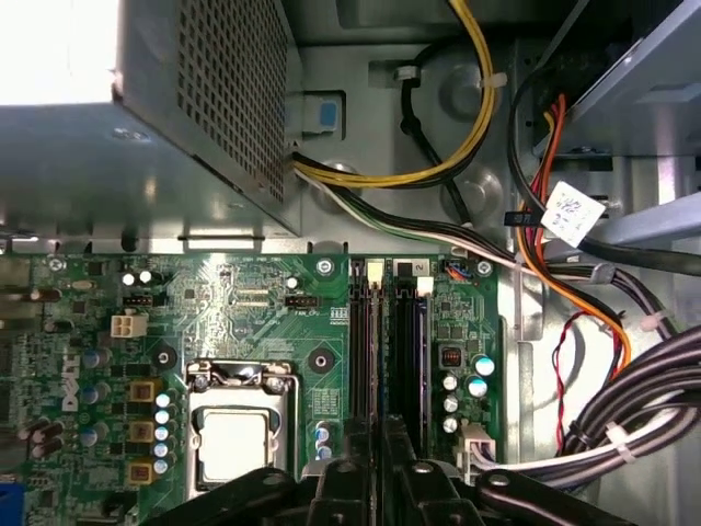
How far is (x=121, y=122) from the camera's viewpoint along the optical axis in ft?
0.232

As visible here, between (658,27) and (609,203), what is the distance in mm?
102

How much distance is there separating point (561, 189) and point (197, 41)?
3.77 inches

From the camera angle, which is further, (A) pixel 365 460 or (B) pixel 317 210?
(B) pixel 317 210

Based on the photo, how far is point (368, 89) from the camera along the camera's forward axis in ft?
0.711

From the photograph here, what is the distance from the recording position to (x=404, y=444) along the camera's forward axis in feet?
0.423

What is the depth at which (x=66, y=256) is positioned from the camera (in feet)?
0.695

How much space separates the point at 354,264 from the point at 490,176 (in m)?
0.079

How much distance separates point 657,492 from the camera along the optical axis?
0.659ft

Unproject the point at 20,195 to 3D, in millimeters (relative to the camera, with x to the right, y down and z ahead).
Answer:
(-97, -21, 127)

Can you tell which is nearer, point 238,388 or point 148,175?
point 148,175

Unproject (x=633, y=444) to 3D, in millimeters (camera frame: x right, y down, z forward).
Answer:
(82, 51, 124)

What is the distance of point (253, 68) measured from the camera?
0.440ft

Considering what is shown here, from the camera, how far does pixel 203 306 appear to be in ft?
0.671

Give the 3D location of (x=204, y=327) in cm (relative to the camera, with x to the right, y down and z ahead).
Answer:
(-6.8, 2.8, 20.4)

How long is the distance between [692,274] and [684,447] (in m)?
0.132

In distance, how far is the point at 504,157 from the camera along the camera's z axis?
0.682ft

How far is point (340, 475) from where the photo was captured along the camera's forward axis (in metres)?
0.107

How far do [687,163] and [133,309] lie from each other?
268mm

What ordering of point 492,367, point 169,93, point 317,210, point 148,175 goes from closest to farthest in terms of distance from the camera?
point 169,93 < point 148,175 < point 492,367 < point 317,210

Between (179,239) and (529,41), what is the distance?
0.193 metres

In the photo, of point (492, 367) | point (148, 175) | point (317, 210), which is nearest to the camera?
point (148, 175)

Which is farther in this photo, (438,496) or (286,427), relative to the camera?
(286,427)
